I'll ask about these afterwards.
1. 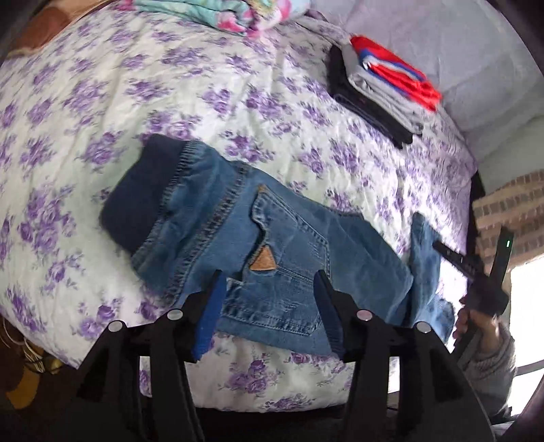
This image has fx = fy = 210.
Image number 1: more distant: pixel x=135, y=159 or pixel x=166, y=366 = pixel x=135, y=159
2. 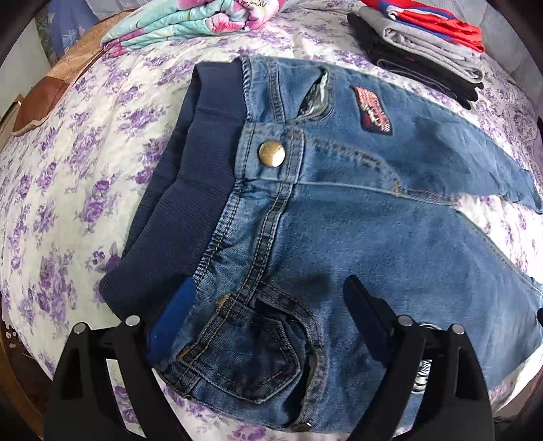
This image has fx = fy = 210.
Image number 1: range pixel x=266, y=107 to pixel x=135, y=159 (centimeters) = 19.6
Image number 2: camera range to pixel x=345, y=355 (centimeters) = 9.4
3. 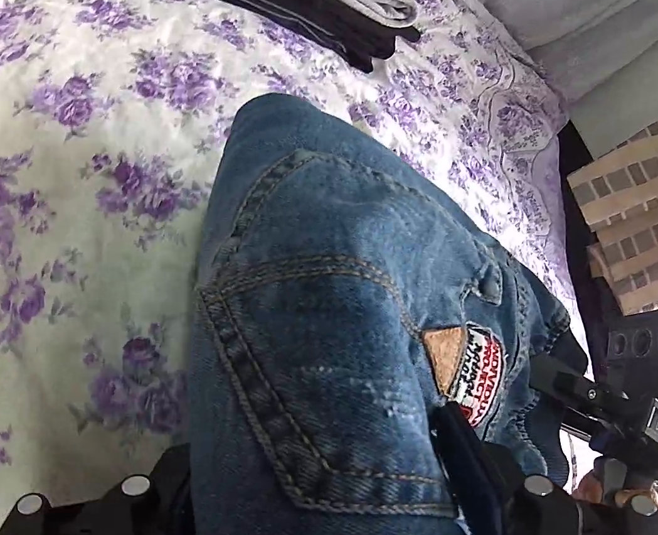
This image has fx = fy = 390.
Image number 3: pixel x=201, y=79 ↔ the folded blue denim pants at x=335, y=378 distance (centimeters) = 23.7
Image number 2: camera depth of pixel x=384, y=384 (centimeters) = 4.1
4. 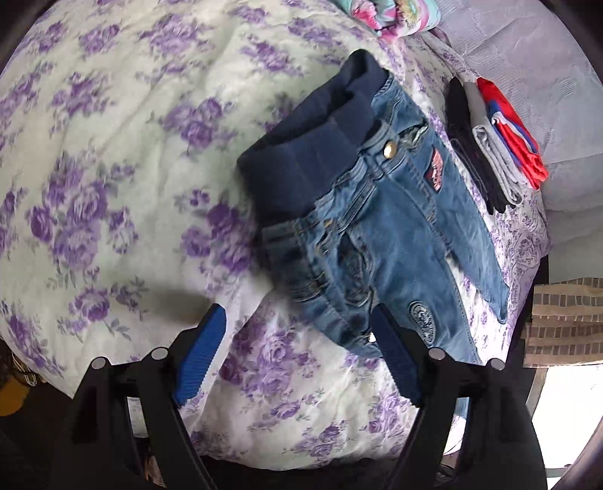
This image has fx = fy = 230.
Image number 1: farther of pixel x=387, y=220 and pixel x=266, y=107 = pixel x=387, y=220
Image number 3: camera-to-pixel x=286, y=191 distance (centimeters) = 11.1
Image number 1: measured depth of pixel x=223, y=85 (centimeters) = 24.0
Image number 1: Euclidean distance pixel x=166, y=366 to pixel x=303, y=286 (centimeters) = 16.4
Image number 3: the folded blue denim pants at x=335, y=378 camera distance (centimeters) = 8.0
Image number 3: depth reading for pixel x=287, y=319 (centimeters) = 8.7
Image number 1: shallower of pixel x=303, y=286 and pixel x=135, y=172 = pixel x=135, y=172
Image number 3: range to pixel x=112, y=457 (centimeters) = 11.9
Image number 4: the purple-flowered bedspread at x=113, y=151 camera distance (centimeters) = 9.4
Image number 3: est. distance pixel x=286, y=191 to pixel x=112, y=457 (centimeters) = 11.8
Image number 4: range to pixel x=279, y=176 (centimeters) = 11.8
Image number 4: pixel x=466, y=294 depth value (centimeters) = 29.8
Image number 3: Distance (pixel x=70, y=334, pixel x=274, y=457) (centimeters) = 11.1
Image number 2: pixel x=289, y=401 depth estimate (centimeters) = 7.8
